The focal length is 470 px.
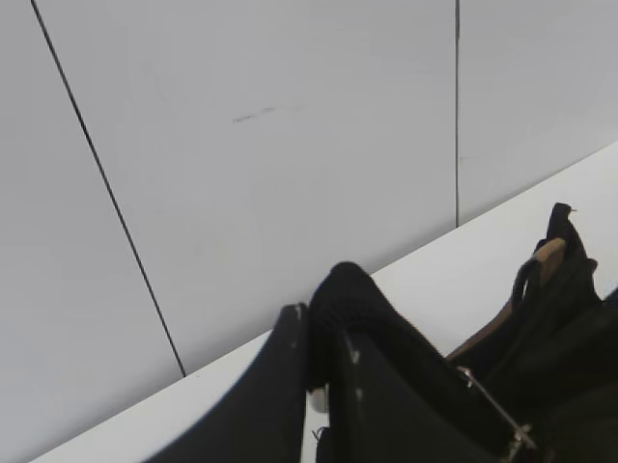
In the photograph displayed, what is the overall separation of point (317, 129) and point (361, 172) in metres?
0.086

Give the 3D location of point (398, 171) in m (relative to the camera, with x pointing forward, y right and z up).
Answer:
(0.591, 0.107, 0.059)

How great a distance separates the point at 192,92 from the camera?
419 millimetres

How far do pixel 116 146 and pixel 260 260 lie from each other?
0.654ft

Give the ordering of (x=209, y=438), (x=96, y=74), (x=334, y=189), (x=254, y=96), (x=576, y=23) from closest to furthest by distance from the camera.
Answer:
(x=209, y=438) → (x=96, y=74) → (x=254, y=96) → (x=334, y=189) → (x=576, y=23)

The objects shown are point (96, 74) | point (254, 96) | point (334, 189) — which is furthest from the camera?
point (334, 189)

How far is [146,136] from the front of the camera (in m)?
0.413

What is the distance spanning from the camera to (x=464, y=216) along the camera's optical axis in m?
0.695

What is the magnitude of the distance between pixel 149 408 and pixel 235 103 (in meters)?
0.307

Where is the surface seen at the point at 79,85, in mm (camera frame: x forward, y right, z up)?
(372, -181, 104)

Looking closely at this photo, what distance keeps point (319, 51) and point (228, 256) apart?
23.0 cm

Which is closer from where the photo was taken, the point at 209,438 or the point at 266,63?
the point at 209,438

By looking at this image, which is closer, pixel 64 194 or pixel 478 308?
pixel 64 194

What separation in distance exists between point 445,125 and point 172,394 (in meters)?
0.444

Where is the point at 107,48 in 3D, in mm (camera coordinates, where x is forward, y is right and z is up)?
(372, -160, 132)

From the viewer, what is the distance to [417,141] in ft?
1.925

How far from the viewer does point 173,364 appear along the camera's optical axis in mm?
522

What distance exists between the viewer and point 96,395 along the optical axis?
0.488 metres

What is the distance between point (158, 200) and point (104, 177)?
0.170 ft

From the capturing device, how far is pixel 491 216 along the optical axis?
683 millimetres

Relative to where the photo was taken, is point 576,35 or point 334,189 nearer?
point 334,189

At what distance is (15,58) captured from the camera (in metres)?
0.344

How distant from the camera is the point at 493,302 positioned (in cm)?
53.2
